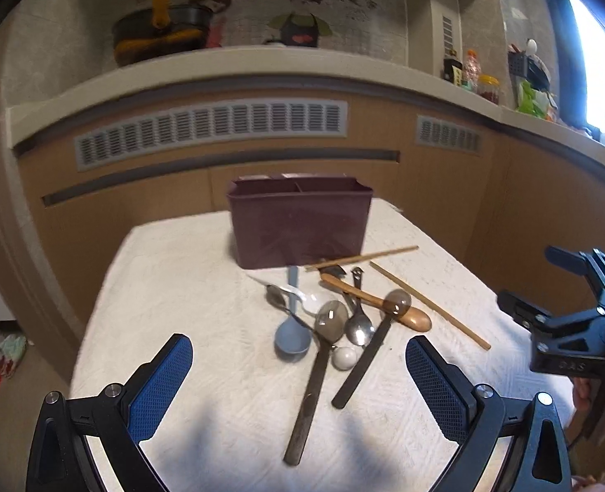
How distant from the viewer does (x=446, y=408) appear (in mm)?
63

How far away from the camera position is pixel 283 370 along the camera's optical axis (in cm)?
20.7

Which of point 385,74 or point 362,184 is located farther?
point 385,74

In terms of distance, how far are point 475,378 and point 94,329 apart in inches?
16.82

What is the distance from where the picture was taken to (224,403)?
174 millimetres

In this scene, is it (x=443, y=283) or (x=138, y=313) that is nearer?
(x=138, y=313)

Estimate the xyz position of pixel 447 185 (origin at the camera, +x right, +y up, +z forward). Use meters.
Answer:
(0.426, 0.185, 0.648)

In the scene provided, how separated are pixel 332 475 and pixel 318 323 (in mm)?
142

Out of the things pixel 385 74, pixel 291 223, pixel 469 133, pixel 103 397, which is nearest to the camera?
pixel 103 397

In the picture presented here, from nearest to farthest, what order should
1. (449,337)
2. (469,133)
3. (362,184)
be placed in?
1. (449,337)
2. (362,184)
3. (469,133)

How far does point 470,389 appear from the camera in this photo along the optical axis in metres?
0.061

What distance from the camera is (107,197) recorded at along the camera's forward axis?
0.418 metres

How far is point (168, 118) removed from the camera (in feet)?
1.282

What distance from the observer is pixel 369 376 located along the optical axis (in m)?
0.202

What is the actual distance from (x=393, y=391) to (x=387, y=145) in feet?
1.719

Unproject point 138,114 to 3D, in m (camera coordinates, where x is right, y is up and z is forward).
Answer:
(-0.311, 0.259, 0.364)

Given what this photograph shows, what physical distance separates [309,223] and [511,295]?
24.0 cm

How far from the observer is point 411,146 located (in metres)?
0.559

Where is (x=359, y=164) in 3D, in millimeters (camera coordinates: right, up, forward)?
(131, 187, 551)

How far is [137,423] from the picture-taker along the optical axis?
5.3cm

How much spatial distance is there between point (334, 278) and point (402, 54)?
1230 millimetres

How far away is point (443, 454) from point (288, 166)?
0.526 metres
